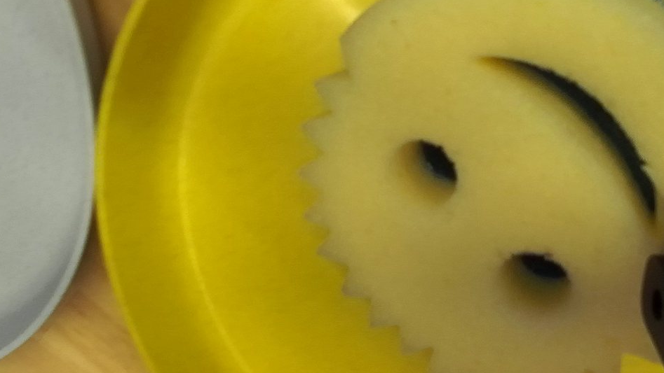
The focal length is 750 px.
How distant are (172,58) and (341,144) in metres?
0.067

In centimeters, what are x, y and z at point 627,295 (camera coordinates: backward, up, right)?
(-15.5, -2.4, 6.4)

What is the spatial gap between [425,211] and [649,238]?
1.94 inches

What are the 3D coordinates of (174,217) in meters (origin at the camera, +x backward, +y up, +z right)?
(-0.241, -0.010, -0.048)

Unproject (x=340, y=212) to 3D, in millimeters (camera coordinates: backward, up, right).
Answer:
(-181, -6, 2)

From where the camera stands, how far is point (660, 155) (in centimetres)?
13.9

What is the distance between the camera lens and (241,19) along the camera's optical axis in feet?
0.697

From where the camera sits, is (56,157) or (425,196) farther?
(56,157)

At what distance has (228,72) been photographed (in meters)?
0.220

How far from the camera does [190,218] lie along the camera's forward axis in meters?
0.243

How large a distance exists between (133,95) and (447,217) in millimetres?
97

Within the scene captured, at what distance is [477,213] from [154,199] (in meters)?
0.111

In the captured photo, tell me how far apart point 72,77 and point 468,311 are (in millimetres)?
141

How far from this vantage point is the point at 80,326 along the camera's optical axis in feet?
0.927

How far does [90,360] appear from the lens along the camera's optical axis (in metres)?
0.288

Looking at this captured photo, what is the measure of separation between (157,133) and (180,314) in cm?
6.1

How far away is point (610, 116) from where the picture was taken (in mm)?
146

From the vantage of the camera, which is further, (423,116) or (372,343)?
(372,343)

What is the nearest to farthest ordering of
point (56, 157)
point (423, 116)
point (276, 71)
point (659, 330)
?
point (659, 330) < point (423, 116) < point (276, 71) < point (56, 157)

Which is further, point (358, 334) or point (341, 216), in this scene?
point (358, 334)

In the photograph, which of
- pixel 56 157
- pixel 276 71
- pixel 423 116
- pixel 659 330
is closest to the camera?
pixel 659 330

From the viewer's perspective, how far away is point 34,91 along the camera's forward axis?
0.804 feet

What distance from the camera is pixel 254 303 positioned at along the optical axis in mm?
247
